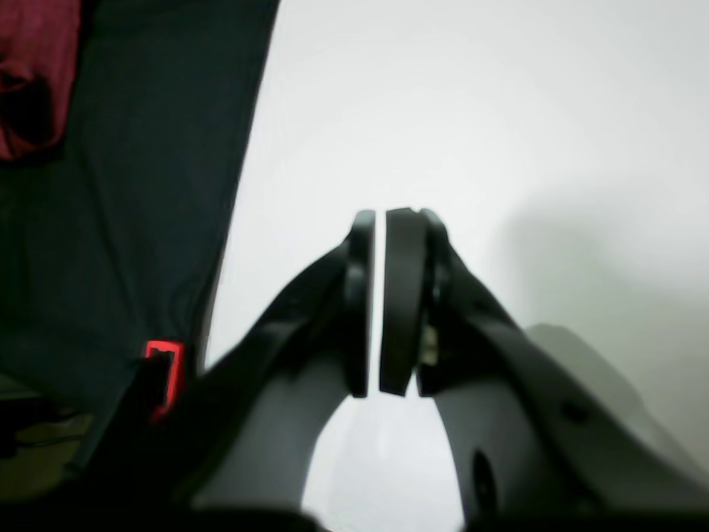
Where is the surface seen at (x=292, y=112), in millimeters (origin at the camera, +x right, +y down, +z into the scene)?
(-35, -90, 261)

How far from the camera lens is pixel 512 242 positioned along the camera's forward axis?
18.0cm

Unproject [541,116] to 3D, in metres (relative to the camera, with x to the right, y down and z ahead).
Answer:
(0.081, -0.065, 0.180)

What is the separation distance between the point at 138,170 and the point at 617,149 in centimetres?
30.1

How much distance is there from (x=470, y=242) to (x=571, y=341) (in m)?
0.059

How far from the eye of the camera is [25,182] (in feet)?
1.277

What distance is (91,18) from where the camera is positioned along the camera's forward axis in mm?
380

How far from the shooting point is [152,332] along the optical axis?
11.33 inches

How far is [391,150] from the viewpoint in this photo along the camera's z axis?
220 millimetres

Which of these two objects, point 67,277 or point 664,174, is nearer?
point 664,174

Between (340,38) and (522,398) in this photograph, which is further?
(340,38)

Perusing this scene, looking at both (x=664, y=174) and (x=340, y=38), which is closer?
(x=664, y=174)

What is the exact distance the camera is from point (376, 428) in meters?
0.201

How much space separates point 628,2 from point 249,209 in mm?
214

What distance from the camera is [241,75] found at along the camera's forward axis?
0.940ft

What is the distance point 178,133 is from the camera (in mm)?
307

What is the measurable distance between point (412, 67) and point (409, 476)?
19.8 centimetres

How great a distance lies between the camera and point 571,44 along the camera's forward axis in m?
0.177

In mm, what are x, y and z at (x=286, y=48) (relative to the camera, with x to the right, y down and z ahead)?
(-41, -134, 271)

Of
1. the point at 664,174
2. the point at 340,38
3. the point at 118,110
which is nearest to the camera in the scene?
the point at 664,174

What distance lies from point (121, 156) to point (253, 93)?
4.82 inches

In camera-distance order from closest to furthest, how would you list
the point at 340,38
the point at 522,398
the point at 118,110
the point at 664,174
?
the point at 522,398 → the point at 664,174 → the point at 340,38 → the point at 118,110

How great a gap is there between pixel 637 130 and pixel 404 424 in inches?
6.17
